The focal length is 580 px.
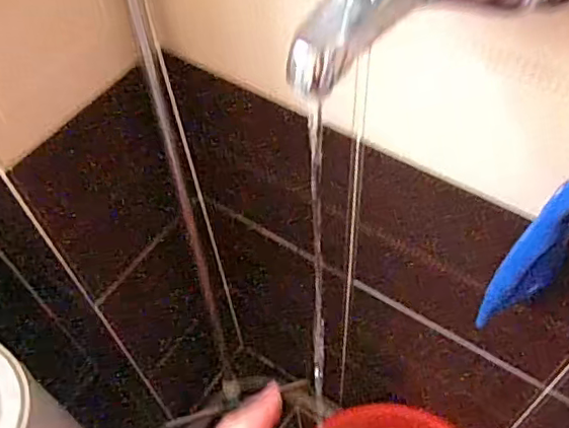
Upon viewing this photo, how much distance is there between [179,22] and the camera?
2.278 ft

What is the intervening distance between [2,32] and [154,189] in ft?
1.540

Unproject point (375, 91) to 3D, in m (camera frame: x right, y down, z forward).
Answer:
(0.088, -0.118, 0.564)

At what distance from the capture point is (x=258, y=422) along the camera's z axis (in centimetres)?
40.3

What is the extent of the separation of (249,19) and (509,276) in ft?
1.356

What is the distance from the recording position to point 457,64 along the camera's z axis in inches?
19.29

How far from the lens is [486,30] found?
1.462 feet

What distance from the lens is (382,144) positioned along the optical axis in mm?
603

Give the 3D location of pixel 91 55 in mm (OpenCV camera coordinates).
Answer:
(-209, -172, 645)

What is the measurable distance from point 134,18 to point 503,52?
396 millimetres

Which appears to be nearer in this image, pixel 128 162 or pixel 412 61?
pixel 412 61

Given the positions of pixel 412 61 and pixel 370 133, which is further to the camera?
pixel 370 133

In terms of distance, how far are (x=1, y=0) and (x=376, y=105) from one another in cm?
36.1

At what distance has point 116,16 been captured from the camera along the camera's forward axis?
64.4 cm

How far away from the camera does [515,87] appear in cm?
46.6

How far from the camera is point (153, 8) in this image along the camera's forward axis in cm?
68.1

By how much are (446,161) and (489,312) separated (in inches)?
6.26

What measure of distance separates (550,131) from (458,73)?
0.090 m

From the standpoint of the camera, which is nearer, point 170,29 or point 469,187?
point 469,187

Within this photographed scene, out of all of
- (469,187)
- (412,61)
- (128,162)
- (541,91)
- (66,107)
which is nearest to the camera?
(541,91)

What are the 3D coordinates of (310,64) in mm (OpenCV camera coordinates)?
(15, -83, 326)

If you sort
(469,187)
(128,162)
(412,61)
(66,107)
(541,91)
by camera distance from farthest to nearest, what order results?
1. (128,162)
2. (66,107)
3. (469,187)
4. (412,61)
5. (541,91)

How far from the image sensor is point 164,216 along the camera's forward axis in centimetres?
102.3
